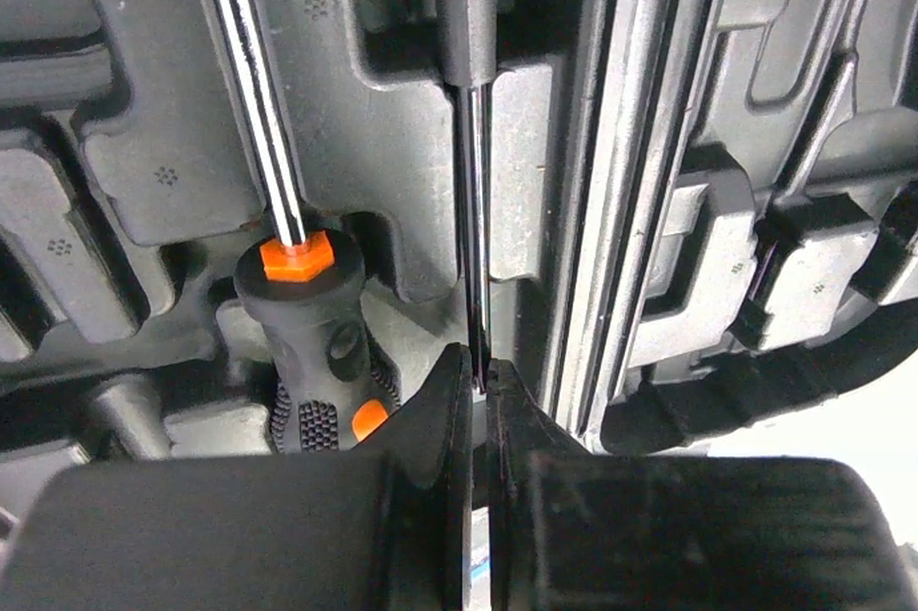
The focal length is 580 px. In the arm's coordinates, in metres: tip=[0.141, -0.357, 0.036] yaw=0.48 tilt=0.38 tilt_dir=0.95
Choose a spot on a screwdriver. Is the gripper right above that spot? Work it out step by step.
Screwdriver: pixel (459, 12)
Where the gripper would land: (480, 362)
Error right in the picture ≈ -0.004 m
Error up in the picture ≈ 0.085 m
Picture right, in the arm's axes = (cos(yaw), sin(yaw)) = (cos(0.48), sin(0.48)) = (0.887, 0.462)
Picture up, in the arm's axes = (-sin(yaw), cos(yaw)) = (-0.462, 0.887)
Move = error right × picture right + error up × picture up = -0.004 × (0.887, 0.462) + 0.085 × (-0.462, 0.887) = (-0.043, 0.074) m
New position = tip + move = (0.141, -0.357) + (-0.043, 0.074) = (0.098, -0.283) m
Length of the move = √((-0.043)² + 0.074²) = 0.086 m
Lined up (within 0.02 m)? 0.086 ≥ 0.02, so no
